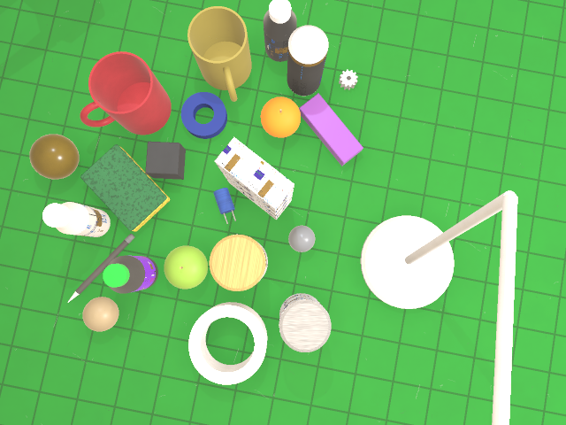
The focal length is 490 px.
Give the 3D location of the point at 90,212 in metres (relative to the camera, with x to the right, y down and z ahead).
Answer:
(-0.266, 0.001, 0.674)

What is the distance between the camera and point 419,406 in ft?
2.374

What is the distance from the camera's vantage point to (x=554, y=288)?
0.741 m

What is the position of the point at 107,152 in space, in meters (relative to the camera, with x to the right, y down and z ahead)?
(-0.263, -0.089, 0.730)

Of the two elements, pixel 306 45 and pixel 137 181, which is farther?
pixel 137 181

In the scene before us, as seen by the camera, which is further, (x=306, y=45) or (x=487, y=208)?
(x=306, y=45)

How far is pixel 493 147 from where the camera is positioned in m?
0.761

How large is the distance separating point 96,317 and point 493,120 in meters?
0.664

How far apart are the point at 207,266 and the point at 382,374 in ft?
1.007

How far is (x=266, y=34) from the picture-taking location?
0.699 metres

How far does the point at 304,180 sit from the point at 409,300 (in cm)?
23.8

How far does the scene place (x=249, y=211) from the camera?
750 millimetres

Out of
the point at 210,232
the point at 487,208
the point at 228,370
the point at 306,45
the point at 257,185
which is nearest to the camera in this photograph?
the point at 487,208

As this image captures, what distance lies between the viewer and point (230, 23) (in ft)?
2.319

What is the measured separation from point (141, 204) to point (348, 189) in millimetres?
315

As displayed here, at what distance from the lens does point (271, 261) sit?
743 mm

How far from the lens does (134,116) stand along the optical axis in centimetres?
66.9
